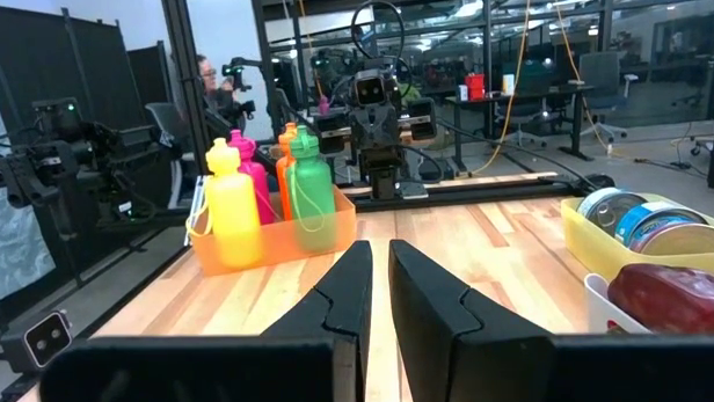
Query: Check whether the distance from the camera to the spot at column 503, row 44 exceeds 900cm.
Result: No.
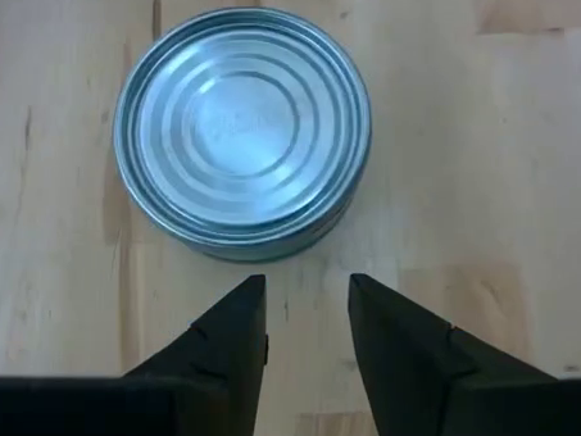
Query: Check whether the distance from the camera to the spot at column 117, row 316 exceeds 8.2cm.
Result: Yes.
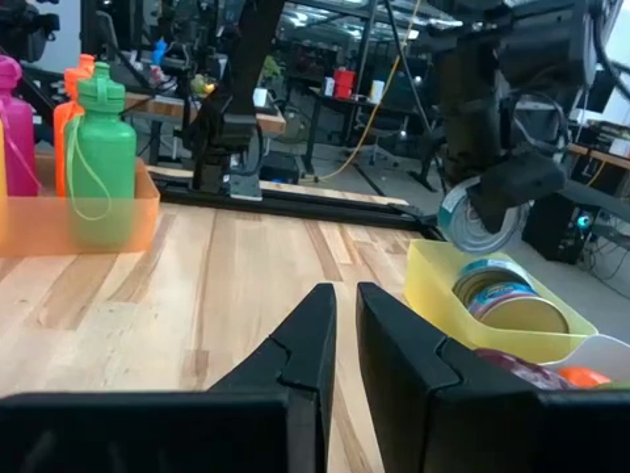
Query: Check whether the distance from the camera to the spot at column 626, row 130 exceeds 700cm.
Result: No.
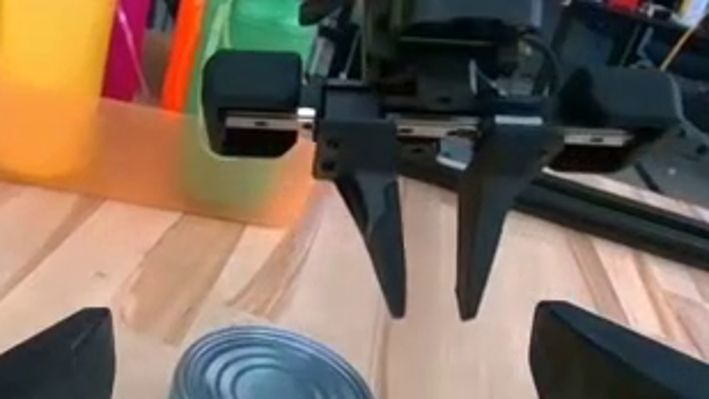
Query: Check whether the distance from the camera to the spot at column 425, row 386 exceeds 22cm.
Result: Yes.
